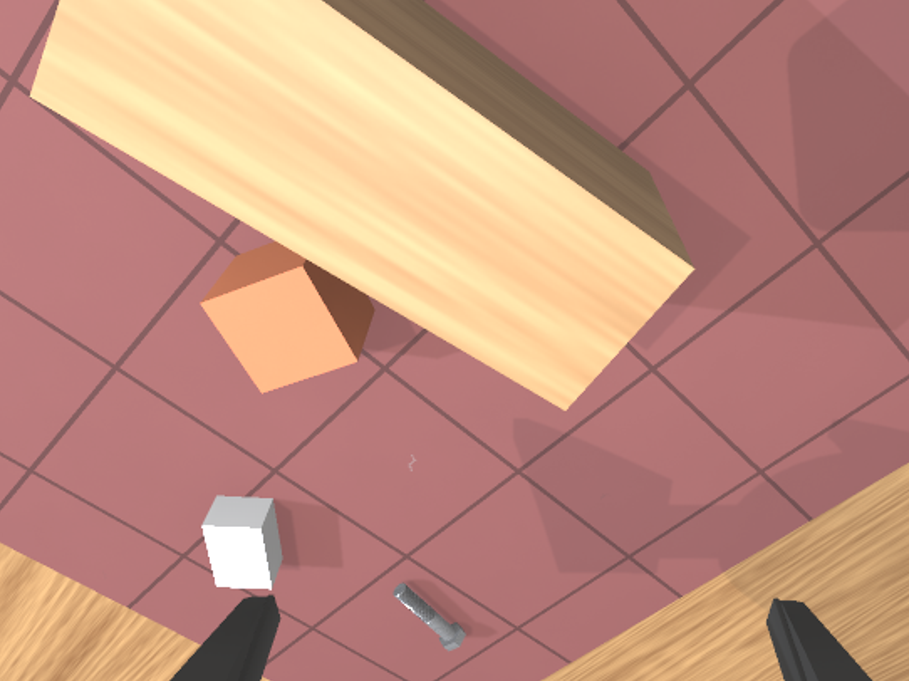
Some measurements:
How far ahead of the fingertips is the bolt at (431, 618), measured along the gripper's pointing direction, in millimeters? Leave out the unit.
95

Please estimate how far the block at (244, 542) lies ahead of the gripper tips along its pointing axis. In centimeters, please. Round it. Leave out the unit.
9

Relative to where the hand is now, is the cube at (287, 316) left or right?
left

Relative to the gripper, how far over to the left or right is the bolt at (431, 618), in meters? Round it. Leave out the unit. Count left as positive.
0.04

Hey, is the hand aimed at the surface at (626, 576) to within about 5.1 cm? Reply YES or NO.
NO.

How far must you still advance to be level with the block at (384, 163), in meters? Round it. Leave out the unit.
0.05

